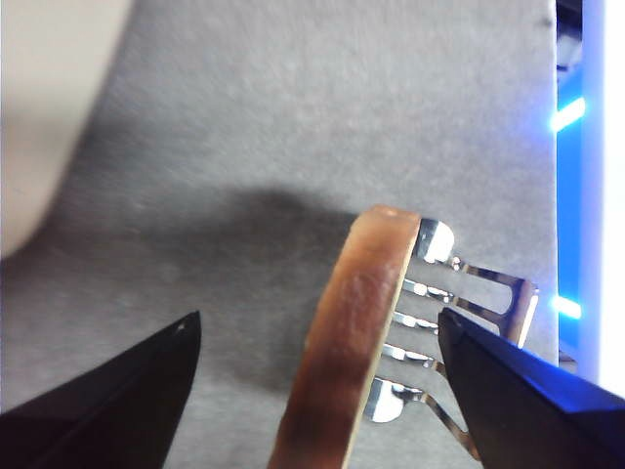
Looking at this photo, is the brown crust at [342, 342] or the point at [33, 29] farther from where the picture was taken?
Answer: the point at [33, 29]
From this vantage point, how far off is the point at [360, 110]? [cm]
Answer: 24.9 cm
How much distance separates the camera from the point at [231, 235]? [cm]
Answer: 24.9 cm
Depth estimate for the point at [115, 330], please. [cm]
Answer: 24.9 cm
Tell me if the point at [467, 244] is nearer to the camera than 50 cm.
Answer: yes
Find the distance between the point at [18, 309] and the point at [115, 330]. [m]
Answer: 0.056 m
